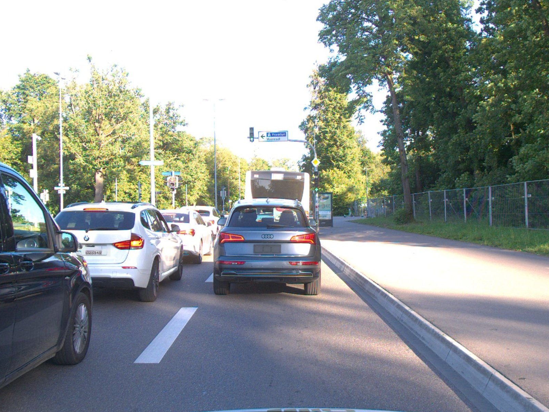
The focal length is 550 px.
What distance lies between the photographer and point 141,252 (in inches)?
331

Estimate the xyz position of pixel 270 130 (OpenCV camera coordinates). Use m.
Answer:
(-0.24, -4.15, 32.21)

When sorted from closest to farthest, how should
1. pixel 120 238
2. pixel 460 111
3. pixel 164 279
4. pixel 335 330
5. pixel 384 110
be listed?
pixel 335 330, pixel 120 238, pixel 164 279, pixel 460 111, pixel 384 110

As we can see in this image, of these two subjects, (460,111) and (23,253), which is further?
(460,111)

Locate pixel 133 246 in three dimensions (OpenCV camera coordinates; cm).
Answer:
(-213, 58, 839)

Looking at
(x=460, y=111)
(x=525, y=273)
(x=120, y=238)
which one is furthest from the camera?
(x=460, y=111)

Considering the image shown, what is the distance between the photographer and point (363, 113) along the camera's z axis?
38.6 meters

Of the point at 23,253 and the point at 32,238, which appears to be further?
the point at 32,238

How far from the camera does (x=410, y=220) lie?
34.0 meters

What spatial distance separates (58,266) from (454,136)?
2924 centimetres

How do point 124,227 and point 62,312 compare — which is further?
point 124,227

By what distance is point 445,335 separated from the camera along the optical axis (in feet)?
19.8

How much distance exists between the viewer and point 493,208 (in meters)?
25.0

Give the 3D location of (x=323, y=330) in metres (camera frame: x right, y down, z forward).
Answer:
(0.61, 1.48, 6.92)

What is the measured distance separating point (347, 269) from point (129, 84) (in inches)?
2037

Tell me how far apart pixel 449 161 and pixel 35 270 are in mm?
32672

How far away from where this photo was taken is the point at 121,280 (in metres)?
8.17

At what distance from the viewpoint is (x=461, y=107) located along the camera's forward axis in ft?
111

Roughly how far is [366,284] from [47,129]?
2792 inches

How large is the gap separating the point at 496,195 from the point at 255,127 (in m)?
13.6

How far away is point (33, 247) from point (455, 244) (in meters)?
15.1

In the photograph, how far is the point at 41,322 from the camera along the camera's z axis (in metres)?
4.36

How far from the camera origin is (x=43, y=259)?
14.8 feet
